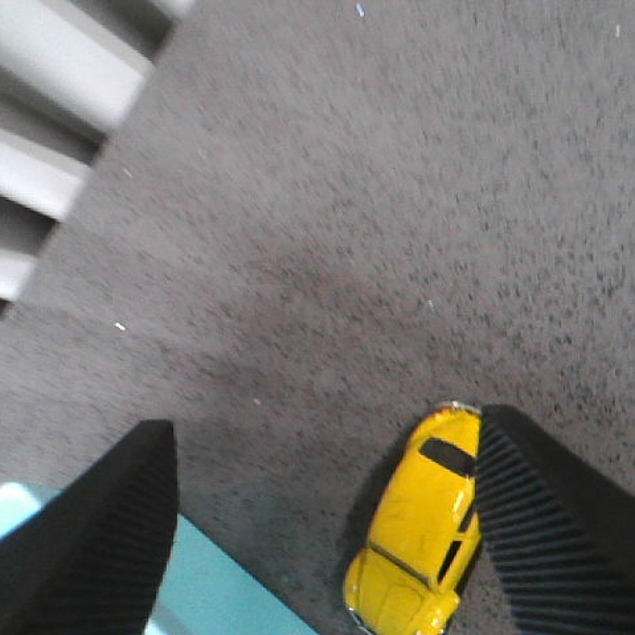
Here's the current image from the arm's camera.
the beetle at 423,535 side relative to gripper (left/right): Right
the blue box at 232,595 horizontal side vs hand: Left
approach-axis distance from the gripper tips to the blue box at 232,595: 6 inches
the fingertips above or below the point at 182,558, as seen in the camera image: Above
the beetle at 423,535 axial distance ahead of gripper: 5 inches
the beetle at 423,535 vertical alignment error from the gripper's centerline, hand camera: 5 inches down
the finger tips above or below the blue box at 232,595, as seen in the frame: Above
